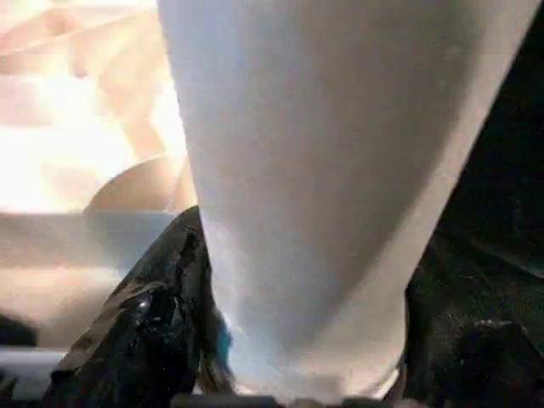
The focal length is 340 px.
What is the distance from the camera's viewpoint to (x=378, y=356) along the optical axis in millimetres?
75
